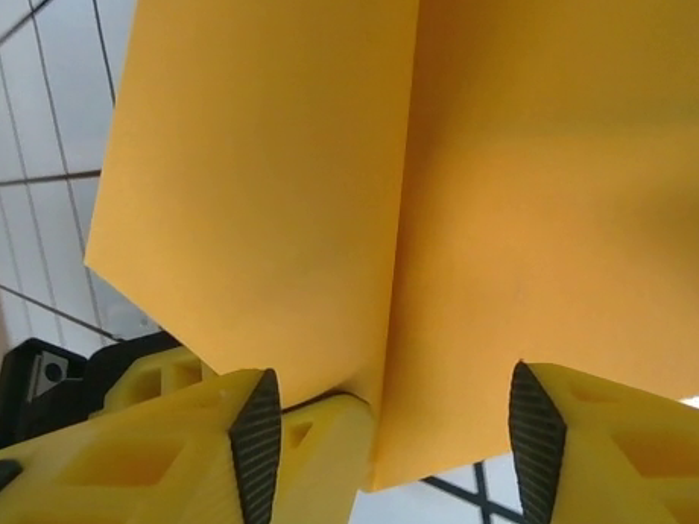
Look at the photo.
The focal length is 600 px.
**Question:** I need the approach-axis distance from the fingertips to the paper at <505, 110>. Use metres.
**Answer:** 0.059 m

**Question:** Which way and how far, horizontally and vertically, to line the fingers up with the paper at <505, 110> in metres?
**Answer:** 0.025 m to the right, 0.026 m up

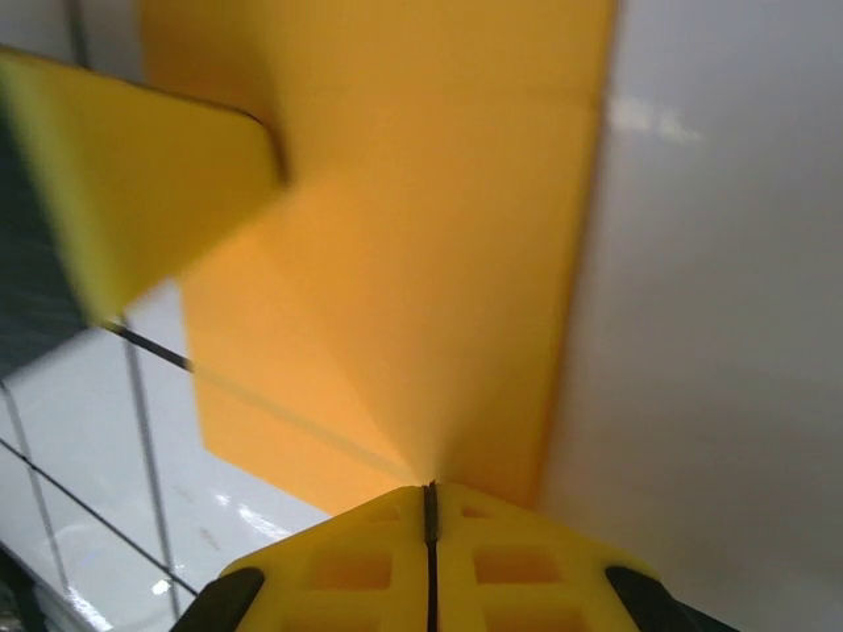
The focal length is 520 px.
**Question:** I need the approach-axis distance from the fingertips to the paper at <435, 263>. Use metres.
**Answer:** 0.014 m

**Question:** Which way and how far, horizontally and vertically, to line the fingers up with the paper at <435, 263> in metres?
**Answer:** 0.000 m to the right, 0.042 m up

